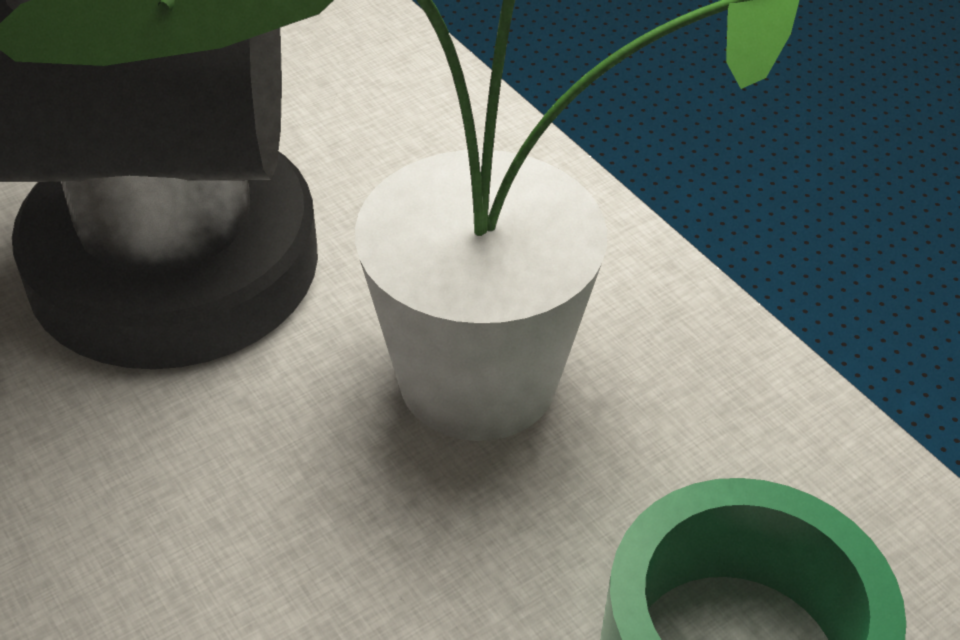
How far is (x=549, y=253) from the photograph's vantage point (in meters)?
0.507

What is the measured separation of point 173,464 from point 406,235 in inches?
5.44

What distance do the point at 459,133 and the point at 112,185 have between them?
0.702ft

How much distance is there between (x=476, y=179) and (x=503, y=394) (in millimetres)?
90

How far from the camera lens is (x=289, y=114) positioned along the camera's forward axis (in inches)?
27.69

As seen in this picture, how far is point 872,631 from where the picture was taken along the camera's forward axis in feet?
1.454

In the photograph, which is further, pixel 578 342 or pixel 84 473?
pixel 578 342

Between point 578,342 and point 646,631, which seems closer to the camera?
point 646,631

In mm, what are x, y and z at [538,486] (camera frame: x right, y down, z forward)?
(24, 68, 541)

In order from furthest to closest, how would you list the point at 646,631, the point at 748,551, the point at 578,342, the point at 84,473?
the point at 578,342 > the point at 84,473 > the point at 748,551 > the point at 646,631

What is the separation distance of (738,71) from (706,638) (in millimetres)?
208

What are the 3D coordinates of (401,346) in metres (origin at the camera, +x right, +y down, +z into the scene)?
(-0.031, 0.010, 0.519)

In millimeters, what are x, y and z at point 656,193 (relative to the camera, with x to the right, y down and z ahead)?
(234, -168, 1762)

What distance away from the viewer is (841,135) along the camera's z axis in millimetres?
1851

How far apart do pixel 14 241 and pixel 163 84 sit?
0.142 metres

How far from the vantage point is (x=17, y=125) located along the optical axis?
1.632ft

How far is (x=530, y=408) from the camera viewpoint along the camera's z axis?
0.547 meters

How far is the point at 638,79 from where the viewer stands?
193.3cm

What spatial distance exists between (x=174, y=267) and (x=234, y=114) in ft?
0.330

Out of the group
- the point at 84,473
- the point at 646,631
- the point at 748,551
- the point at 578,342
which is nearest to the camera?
the point at 646,631

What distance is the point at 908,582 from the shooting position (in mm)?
512

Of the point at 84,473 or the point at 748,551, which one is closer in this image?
the point at 748,551

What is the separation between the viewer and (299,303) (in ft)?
1.978
